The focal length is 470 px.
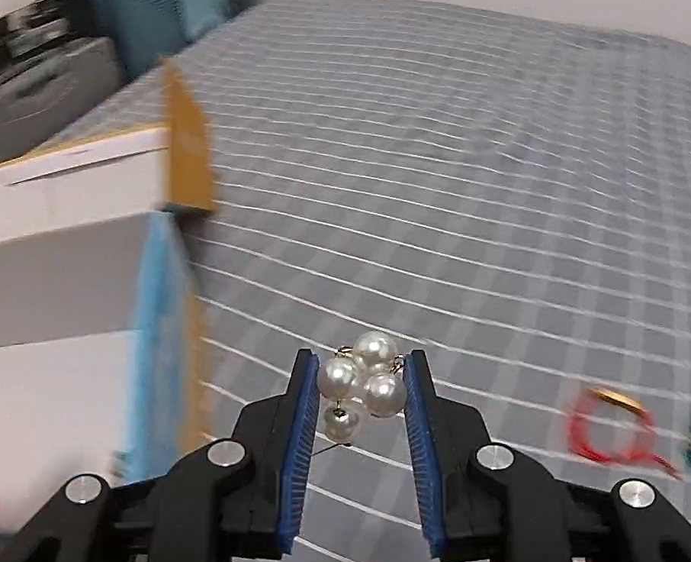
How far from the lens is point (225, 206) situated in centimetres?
54.9

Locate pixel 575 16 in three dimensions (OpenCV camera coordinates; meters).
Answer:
(0.539, -0.616, 0.880)

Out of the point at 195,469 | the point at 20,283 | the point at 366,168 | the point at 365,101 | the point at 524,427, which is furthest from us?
the point at 365,101

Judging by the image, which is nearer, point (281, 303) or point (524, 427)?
point (524, 427)

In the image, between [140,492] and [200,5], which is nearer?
[140,492]

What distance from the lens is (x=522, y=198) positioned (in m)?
0.52

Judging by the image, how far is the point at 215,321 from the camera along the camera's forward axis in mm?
406

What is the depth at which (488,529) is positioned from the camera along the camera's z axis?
0.06m

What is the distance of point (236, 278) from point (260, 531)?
39.6 cm

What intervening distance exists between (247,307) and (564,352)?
277 millimetres

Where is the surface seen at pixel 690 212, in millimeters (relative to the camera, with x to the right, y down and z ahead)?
(446, -82, 483)

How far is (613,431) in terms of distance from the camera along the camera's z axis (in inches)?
11.50

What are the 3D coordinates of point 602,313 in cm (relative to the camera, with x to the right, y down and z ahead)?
(23.2, 3.2, 37.9)

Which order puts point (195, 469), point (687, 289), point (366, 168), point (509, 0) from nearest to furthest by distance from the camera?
point (195, 469) → point (687, 289) → point (366, 168) → point (509, 0)

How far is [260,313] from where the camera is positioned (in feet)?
1.35

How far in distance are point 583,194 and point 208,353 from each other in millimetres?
465

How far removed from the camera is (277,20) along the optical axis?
1.06 metres

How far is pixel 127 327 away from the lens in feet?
1.31

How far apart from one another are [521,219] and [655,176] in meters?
0.26

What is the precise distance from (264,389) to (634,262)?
0.39 meters

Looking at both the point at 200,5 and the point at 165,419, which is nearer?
the point at 165,419

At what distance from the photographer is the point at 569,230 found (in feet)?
1.56

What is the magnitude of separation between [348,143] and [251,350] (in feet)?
1.23
